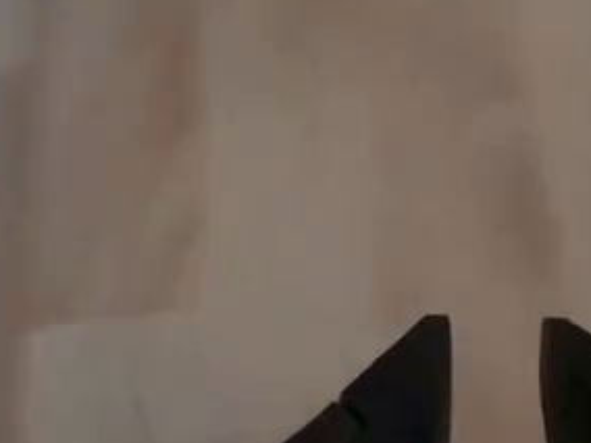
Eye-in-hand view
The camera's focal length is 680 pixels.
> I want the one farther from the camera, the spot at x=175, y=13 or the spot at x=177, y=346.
spot at x=175, y=13
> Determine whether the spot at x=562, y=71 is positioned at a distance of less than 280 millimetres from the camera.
Yes
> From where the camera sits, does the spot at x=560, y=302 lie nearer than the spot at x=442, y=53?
Yes
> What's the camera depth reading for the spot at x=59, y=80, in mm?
218
